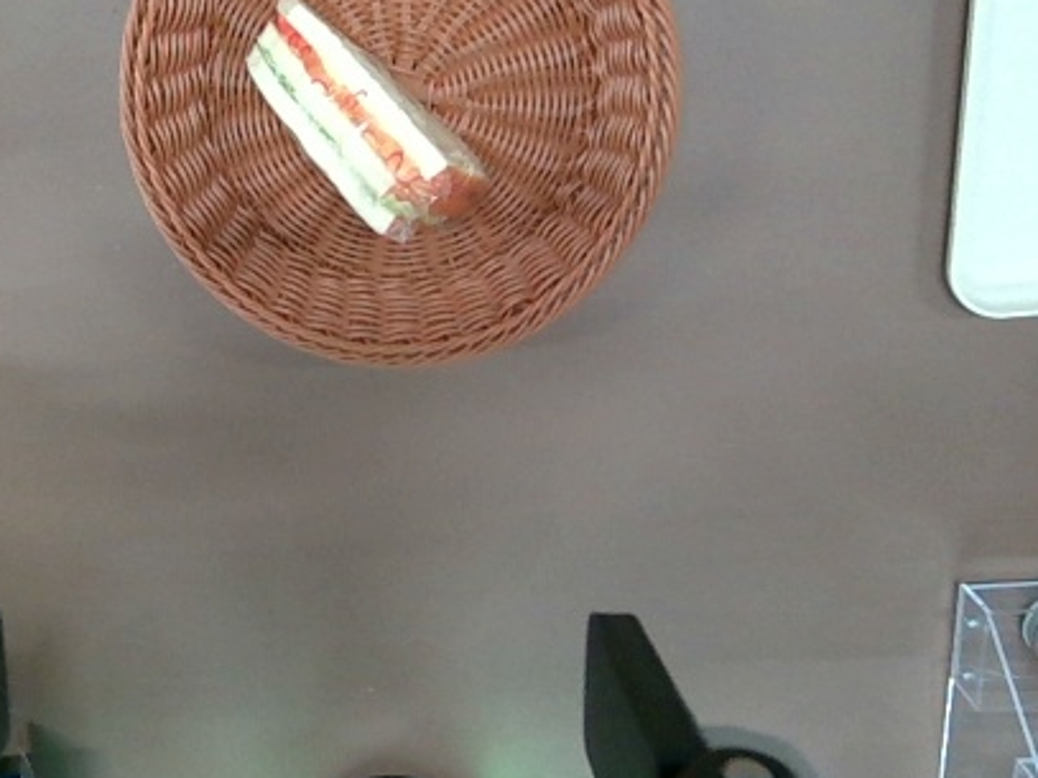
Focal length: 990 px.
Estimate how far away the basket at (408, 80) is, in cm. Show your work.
Actual size ≈ 28.7 cm
Opposite edges: (123, 80), (677, 80)
Size in pixels = 677 - 123 = 554 px
Distance from the camera = focal length * actual size / size in pixels = 990 * 28.7 / 554 = 51.3 cm
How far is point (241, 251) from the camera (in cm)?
57.0
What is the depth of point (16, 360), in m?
0.636
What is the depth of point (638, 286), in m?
0.599
